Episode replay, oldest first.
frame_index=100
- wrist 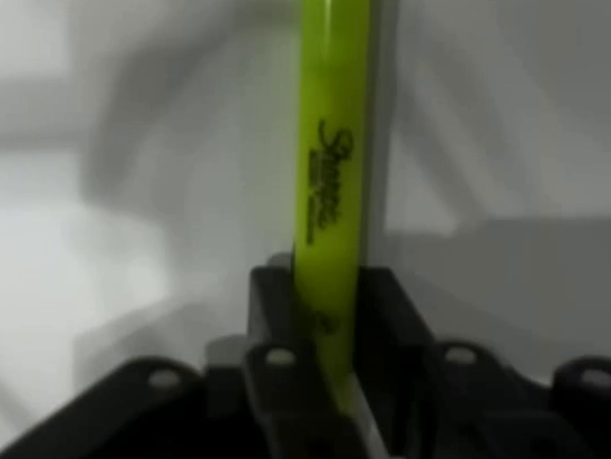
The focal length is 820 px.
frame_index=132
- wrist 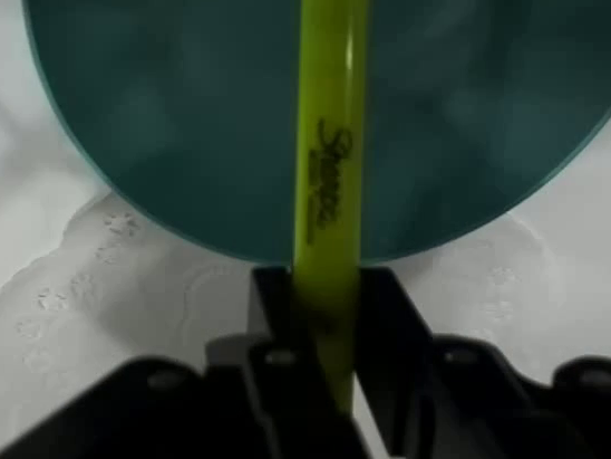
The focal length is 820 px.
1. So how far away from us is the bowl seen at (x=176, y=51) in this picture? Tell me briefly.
11.1 inches, roughly.
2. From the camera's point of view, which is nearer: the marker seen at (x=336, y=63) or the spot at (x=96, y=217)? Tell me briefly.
It's the marker seen at (x=336, y=63).
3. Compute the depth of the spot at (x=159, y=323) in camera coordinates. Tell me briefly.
13.7 inches, roughly.
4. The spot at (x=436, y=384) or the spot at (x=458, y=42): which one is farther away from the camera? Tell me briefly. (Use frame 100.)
The spot at (x=458, y=42) is the farther one.
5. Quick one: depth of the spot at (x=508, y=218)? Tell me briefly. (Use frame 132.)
The depth is 14.3 inches.
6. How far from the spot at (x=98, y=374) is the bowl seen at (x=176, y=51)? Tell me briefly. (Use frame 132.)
It's about 6.0 inches.
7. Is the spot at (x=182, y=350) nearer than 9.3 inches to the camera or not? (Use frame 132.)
no
